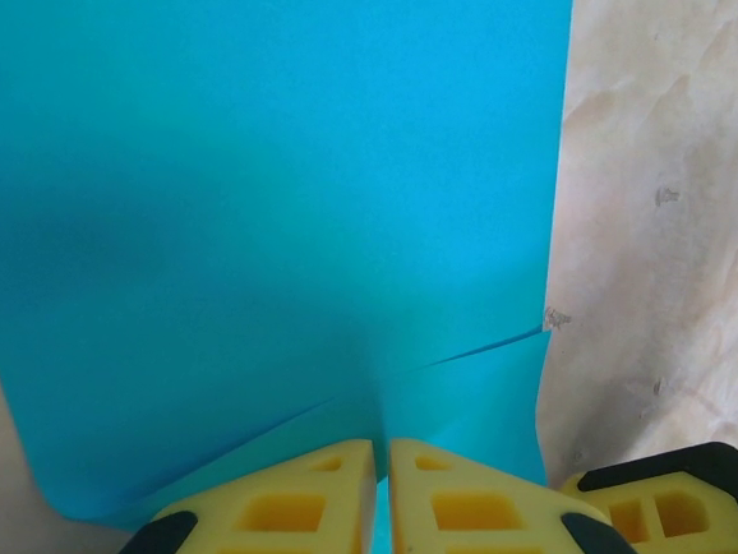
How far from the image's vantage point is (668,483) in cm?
11.1

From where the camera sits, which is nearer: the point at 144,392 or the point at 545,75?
the point at 144,392

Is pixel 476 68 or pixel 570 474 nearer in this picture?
pixel 476 68

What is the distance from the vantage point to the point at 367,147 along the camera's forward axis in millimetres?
73

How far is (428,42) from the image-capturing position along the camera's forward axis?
75 mm

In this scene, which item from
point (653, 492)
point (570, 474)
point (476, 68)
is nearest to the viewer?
point (476, 68)

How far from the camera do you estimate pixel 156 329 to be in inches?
2.45

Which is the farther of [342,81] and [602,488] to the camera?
[602,488]

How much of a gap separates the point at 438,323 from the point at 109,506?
0.191 feet

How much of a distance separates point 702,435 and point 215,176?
0.241 meters

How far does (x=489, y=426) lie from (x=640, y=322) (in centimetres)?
6.7

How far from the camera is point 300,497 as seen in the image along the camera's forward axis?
0.230 ft

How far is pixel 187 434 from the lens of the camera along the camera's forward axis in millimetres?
68

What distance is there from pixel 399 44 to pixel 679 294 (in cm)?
13.7

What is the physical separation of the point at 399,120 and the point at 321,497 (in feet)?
0.182

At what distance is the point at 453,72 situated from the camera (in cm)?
7.9

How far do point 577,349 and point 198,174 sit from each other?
0.107 m

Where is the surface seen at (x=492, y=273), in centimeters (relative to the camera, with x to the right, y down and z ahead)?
(2.4, -0.1, 9.8)

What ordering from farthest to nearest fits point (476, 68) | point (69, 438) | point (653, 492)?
point (653, 492) → point (476, 68) → point (69, 438)

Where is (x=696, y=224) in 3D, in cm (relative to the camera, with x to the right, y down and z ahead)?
(10.2, -1.7, 15.4)

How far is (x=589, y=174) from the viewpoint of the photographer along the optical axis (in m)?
0.112

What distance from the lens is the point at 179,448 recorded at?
68 mm

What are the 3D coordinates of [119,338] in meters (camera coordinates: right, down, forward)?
(-0.030, 0.007, 0.060)
